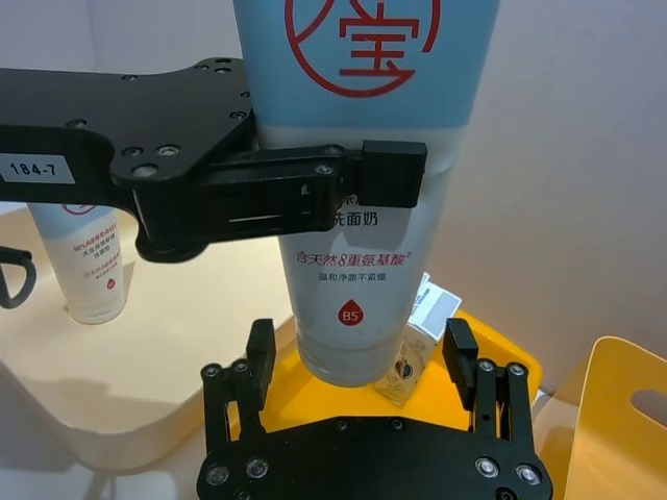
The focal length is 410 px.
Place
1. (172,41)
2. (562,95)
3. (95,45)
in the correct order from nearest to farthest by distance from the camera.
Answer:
(562,95), (172,41), (95,45)

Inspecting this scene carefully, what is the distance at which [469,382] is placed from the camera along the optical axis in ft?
0.480

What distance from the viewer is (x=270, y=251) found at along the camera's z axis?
506 mm

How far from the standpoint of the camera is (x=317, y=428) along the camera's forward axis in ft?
0.388

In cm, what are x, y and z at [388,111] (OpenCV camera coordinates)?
(1.3, -3.5, 10.2)

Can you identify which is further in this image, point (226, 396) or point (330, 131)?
point (226, 396)

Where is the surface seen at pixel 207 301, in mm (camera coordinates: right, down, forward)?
(-134, 54, 430)

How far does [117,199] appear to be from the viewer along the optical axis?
0.117 metres

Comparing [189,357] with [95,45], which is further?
[95,45]

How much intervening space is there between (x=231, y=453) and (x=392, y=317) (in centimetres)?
7.5

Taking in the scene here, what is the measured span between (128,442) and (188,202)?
0.732 ft

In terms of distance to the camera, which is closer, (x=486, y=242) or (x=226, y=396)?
(x=226, y=396)

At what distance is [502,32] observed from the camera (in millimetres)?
322

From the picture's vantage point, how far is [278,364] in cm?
31.2

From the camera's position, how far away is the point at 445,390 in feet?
1.334

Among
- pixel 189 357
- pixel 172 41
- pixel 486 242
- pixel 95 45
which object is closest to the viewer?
pixel 189 357

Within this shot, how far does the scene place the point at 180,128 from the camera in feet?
0.357

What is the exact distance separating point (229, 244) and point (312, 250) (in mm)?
387

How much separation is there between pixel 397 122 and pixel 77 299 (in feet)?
1.161

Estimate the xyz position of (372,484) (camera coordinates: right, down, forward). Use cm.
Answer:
(0.9, 5.9, 10.3)

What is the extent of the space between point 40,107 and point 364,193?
0.305ft

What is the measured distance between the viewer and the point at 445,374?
0.421 meters

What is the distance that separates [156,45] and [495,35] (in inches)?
17.76
